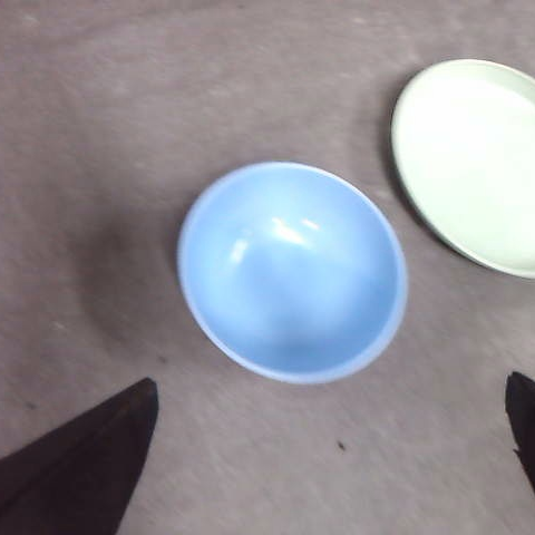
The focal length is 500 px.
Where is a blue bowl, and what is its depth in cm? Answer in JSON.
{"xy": [292, 262], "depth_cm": 35.0}
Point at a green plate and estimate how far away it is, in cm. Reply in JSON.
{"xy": [505, 172], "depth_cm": 44.0}
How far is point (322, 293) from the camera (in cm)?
34.7
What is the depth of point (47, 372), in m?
0.293
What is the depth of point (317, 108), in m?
0.413
